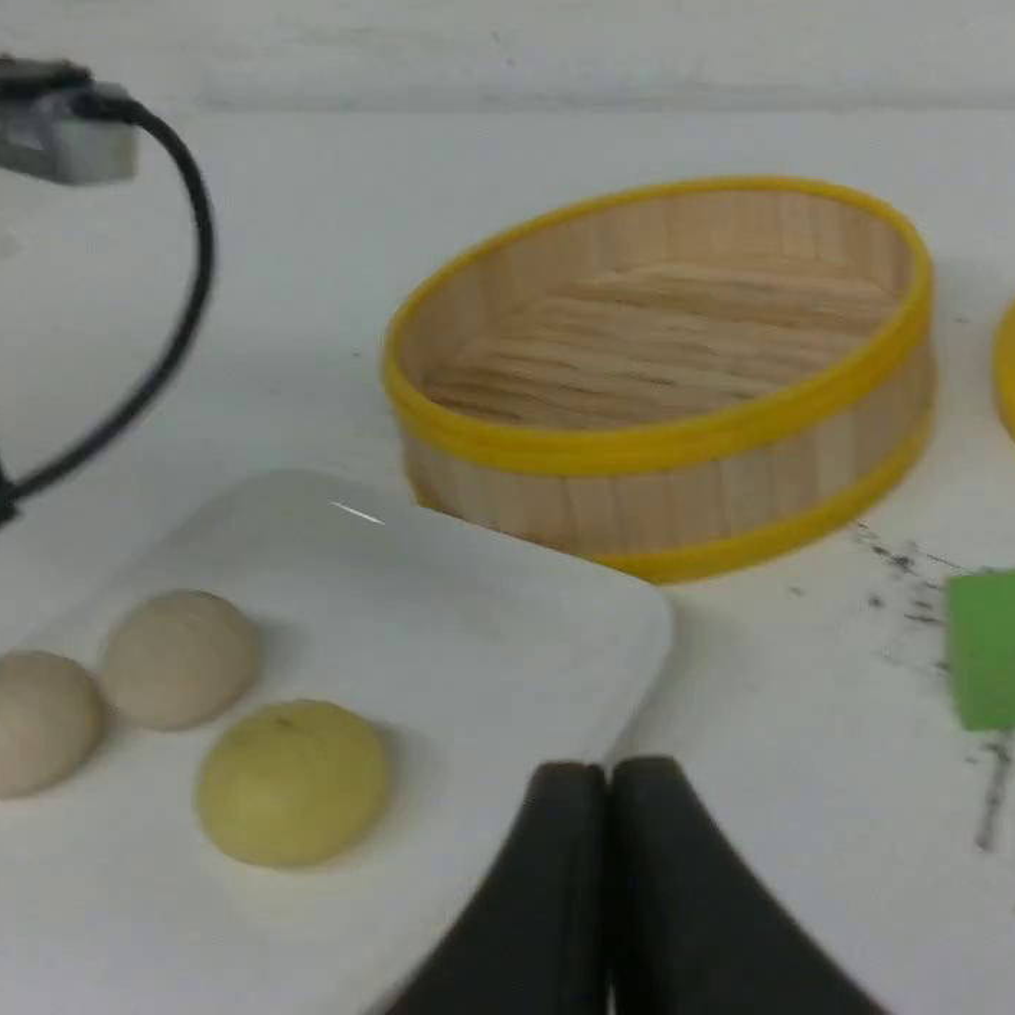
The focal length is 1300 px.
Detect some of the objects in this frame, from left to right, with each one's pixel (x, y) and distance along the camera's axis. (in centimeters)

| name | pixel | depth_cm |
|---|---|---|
| beige round food | [179, 659] | 43.3 |
| yellow round food | [291, 783] | 37.1 |
| round wooden basket | [689, 379] | 52.8 |

